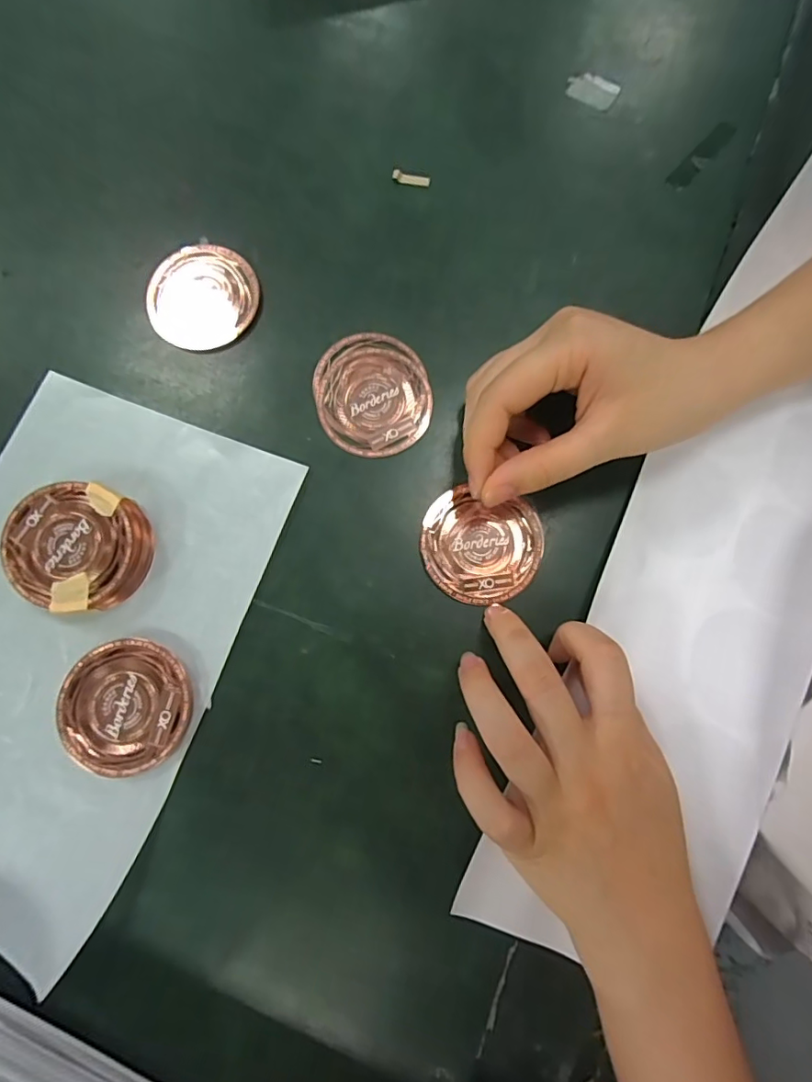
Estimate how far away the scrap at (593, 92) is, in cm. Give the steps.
Opposite edges: (567, 81), (616, 100)
Real size ≈ 3.2 cm
Size in pixels = √((616 − 567)² + (100 − 81)²) = 53 px
Focal length ≈ 520 px
Distance from the camera = focal length × real size ÷ size in pixels = 520 × 3.2 ÷ 53 = 31.4 cm
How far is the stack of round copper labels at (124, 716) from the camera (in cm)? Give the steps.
Opposite edges: (124, 639), (124, 778)
Real size ≈ 6.5 cm
Size in pixels = 778 − 639 = 139 px
Distance from the camera = focal length × real size ÷ size in pixels = 520 × 6.5 ÷ 139 = 24.3 cm
